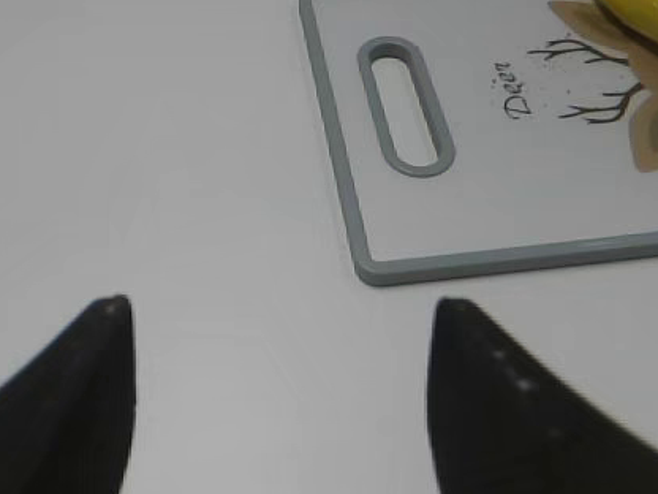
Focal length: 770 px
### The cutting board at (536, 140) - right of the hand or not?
Yes.

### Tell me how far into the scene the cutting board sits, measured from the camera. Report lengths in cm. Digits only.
43.2

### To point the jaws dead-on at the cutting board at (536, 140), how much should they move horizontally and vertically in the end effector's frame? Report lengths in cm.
right by 14.6 and down by 7.4

